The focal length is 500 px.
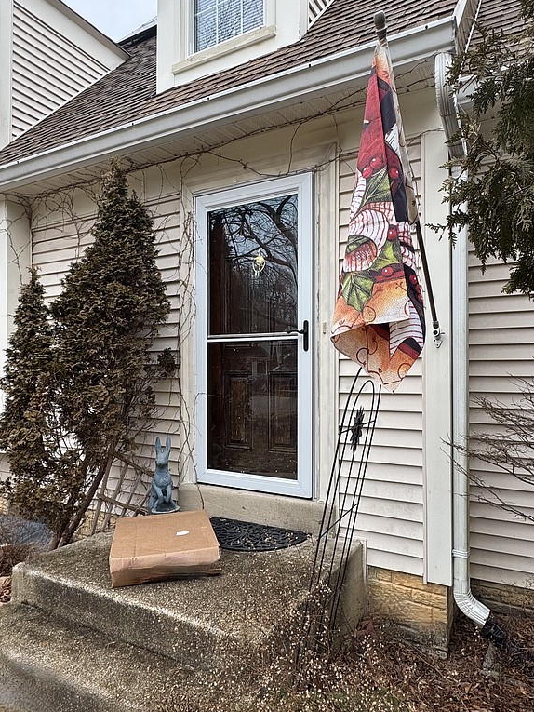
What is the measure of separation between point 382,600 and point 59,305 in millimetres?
2664

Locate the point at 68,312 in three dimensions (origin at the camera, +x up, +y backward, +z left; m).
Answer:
(0.28, -3.22, 1.28)

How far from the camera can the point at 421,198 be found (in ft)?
8.96

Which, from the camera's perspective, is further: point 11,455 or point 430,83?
point 11,455

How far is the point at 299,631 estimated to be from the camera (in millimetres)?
1881

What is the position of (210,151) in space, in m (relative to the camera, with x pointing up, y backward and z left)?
(1.37, -3.39, 0.38)

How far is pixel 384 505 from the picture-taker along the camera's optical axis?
276 cm

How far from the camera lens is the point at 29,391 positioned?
316cm

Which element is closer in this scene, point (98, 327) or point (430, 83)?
point (430, 83)

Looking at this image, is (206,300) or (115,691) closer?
(115,691)

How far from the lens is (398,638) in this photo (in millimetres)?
2672

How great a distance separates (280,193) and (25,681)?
2.86 m

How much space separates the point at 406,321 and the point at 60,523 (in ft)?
8.55

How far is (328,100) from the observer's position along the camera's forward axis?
2.83m

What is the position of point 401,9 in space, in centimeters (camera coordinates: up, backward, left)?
(193, -286, -75)

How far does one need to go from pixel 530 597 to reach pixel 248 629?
187 centimetres

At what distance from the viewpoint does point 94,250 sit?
326 cm

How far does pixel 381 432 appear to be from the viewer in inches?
111

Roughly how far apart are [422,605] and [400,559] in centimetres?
25

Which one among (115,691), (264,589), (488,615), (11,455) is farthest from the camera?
(11,455)

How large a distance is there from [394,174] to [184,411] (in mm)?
2224

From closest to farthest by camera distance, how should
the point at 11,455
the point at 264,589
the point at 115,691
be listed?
the point at 115,691
the point at 264,589
the point at 11,455

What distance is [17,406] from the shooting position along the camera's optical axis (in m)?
3.18
